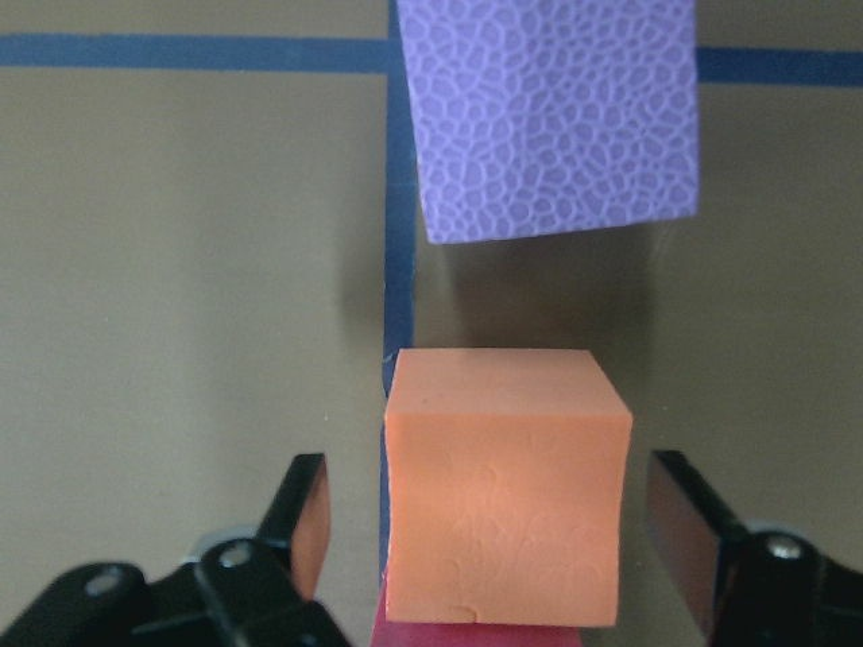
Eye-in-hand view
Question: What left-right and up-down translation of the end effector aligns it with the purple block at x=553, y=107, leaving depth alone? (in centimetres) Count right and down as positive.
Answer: (1.1, -8.7)

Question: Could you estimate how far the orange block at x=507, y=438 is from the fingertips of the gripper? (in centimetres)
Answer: 1.4

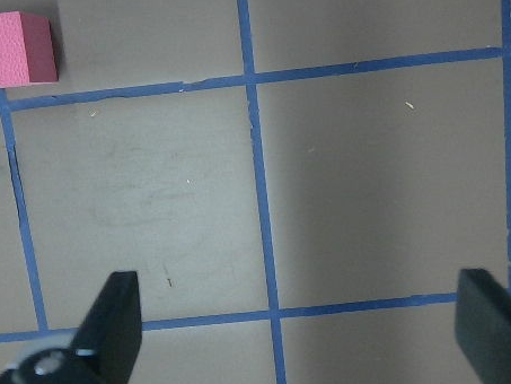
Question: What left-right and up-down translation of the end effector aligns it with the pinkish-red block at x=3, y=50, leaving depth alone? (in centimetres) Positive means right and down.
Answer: (-23.4, -6.2)

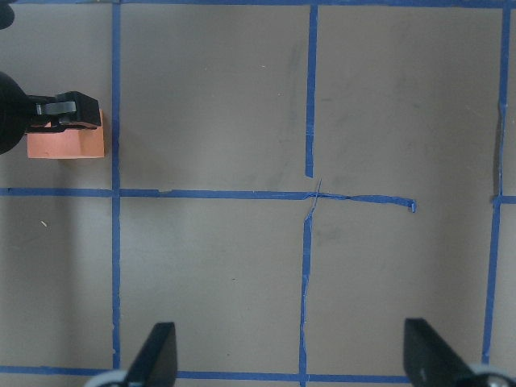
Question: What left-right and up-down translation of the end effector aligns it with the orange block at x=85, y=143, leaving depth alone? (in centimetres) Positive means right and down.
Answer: (-21.1, -8.9)

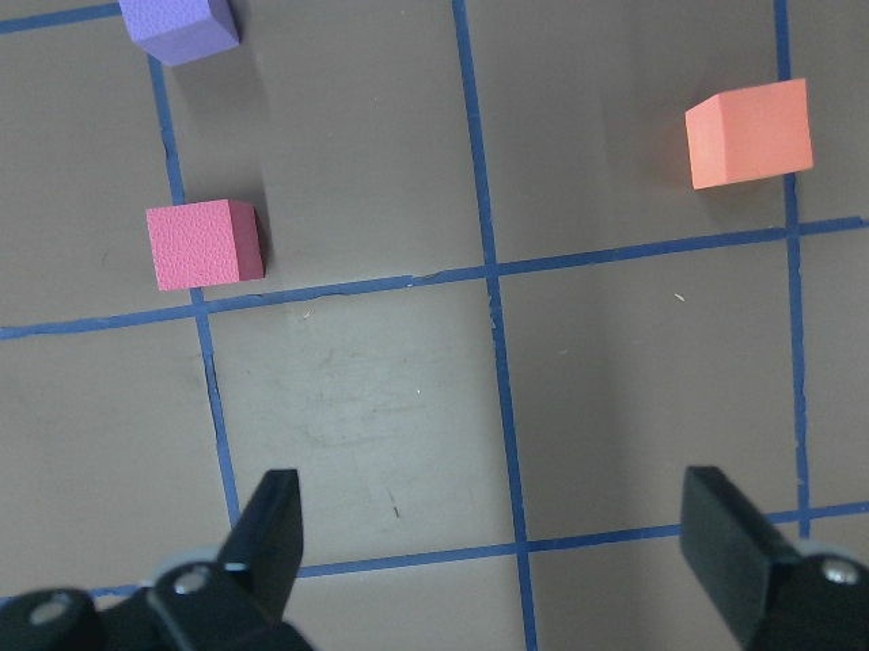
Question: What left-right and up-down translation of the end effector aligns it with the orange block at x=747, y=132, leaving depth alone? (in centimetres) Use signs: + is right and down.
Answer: (18.9, -11.0)

